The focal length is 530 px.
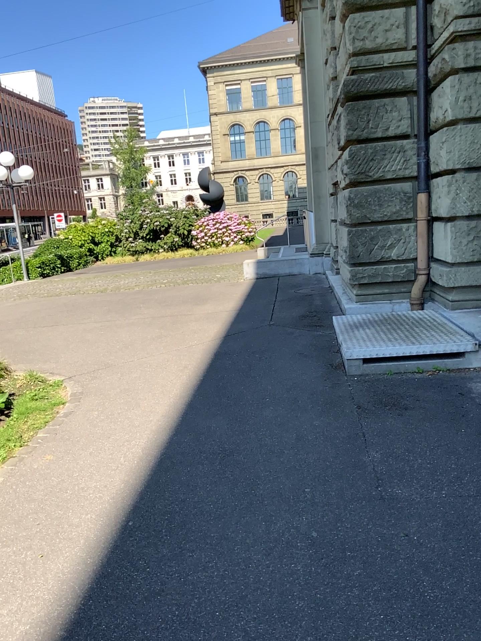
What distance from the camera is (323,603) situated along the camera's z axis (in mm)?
2062

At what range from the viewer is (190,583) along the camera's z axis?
7.36 ft

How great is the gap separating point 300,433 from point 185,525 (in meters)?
1.19

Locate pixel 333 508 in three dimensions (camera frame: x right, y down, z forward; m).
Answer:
(0.47, 0.98, 2.68)

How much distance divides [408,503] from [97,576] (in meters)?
1.52

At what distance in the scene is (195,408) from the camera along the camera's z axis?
13.9 feet

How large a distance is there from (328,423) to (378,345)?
1406mm

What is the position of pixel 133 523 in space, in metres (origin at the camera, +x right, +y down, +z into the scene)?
(-0.55, 1.08, 2.72)

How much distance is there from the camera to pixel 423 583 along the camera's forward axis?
2.11m

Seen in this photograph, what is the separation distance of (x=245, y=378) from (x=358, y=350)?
3.43 ft

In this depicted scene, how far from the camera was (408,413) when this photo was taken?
147 inches

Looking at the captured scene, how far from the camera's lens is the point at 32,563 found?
2.49m

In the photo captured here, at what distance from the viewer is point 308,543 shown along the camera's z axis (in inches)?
95.6

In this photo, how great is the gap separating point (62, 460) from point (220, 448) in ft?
3.43

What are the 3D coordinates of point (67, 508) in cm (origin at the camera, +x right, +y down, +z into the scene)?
(-95, 107, 293)

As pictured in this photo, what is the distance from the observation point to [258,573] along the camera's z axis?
226cm

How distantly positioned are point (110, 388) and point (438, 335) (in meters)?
3.05

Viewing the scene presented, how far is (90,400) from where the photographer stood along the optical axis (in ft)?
15.1
